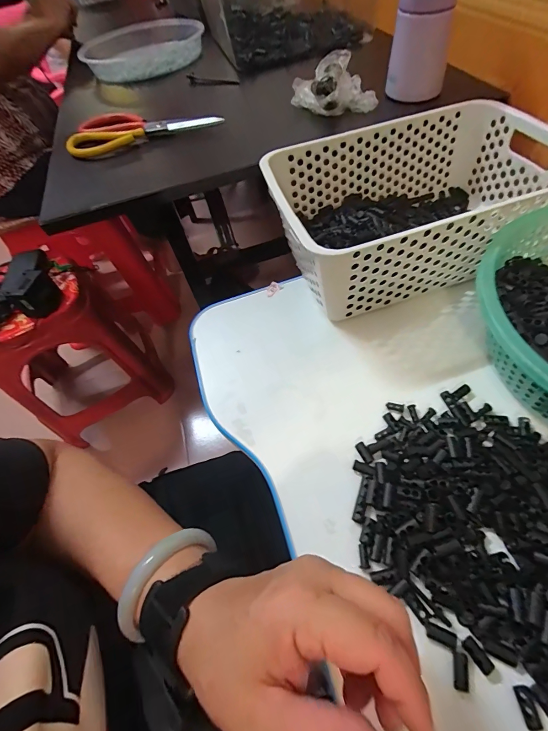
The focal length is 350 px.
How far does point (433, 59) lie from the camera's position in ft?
1.343

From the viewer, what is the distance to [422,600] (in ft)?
0.811

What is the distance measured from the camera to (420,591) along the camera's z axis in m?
0.250

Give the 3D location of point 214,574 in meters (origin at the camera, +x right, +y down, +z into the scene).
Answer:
(-0.036, 0.126, 0.227)

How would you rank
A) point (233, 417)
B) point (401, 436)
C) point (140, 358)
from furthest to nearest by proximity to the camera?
point (140, 358), point (233, 417), point (401, 436)

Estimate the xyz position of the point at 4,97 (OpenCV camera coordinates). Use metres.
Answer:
(-0.607, -0.606, 0.752)

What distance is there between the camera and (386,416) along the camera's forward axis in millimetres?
313

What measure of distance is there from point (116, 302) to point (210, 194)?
29.39 inches

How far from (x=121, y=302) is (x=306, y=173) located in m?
0.967

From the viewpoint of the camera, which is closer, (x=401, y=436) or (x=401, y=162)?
(x=401, y=436)

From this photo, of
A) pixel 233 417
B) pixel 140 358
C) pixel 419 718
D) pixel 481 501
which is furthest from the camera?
pixel 140 358

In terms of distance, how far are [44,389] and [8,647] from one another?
3.746 feet

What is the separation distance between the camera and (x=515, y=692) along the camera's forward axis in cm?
22.1

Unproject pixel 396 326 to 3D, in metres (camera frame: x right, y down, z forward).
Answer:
(0.134, -0.044, 0.370)

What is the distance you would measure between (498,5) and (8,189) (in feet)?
3.287

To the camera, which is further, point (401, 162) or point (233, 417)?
point (401, 162)

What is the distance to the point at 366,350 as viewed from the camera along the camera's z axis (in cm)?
35.9

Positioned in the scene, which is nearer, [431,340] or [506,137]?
[431,340]

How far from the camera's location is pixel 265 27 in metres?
0.561

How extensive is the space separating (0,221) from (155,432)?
69.5 cm

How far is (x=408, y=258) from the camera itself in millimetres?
315

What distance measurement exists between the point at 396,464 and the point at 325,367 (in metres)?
0.117

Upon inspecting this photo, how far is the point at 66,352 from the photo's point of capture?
48.42 inches
